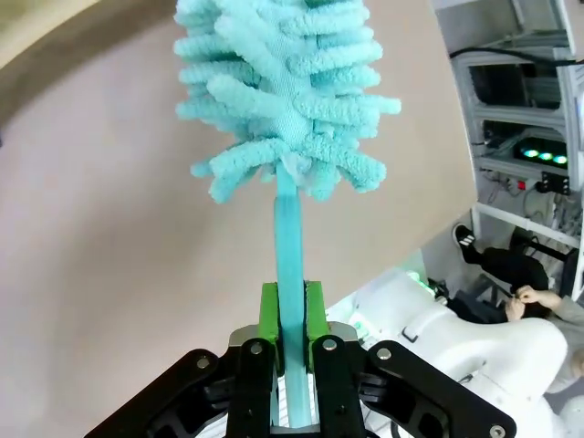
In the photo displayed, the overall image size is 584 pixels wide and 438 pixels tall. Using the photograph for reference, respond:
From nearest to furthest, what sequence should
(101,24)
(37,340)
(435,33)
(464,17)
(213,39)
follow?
(213,39) → (101,24) → (37,340) → (435,33) → (464,17)

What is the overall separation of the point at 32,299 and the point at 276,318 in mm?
358

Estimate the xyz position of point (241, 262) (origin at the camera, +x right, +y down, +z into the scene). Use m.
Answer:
(-0.061, 0.046, 0.390)

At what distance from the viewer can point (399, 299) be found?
1.891 feet

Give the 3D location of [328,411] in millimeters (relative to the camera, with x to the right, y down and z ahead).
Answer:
(10, 52, 81)

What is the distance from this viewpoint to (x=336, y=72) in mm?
118

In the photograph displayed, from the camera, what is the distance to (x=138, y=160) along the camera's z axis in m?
0.313

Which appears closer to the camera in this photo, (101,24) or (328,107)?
(328,107)

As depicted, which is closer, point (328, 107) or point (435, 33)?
point (328, 107)

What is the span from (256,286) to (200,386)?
12.38 inches

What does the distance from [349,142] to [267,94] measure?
0.123ft

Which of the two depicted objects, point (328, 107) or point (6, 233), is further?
point (6, 233)

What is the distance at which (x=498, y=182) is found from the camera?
71.93 inches

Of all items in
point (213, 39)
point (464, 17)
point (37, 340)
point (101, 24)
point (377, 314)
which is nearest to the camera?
point (213, 39)

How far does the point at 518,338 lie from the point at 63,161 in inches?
24.15

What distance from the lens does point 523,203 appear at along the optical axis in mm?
2002

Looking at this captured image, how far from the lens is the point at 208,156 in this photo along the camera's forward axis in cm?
33.9

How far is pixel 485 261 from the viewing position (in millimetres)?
1654

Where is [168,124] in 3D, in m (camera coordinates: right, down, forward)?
(-0.127, -0.102, 0.313)

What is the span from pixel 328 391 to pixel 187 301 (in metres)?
0.323

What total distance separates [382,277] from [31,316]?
59.4 centimetres

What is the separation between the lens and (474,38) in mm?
1444

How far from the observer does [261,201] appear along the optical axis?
376mm
